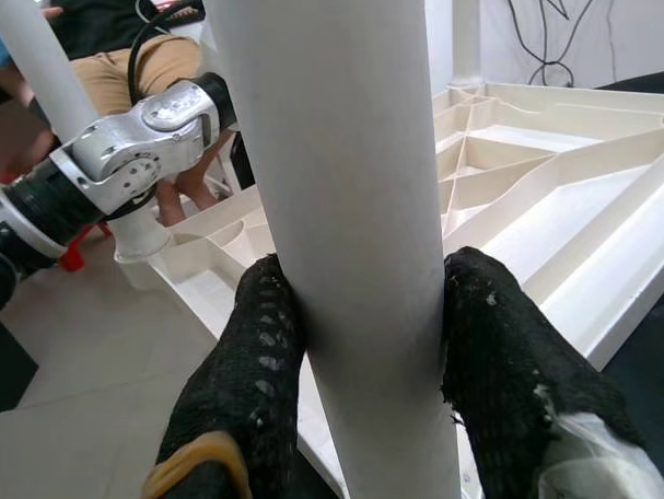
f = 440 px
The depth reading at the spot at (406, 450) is 9.7 centimeters.
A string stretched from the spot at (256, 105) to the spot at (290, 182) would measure 1.3 centimeters.
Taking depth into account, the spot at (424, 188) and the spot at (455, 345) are 2.9 centimeters apart.
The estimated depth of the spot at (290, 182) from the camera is 7.0 centimeters.
